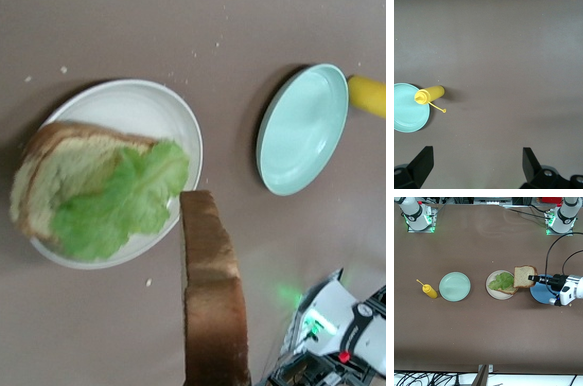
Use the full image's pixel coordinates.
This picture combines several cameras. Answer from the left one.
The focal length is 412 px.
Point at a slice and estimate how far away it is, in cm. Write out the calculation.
Location: (213, 307)
Edge pixels: (184, 311), (245, 309)
Size in pixels = √((245 - 184)² + (311 - 309)²) = 61 px
Physical size ≈ 1.7 cm
Distance from the camera = focal length · physical size / size in pixels = 412 · 1.7 / 61 = 11.5 cm
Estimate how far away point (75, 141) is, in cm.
33.6
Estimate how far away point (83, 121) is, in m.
0.364
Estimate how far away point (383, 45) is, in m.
0.700
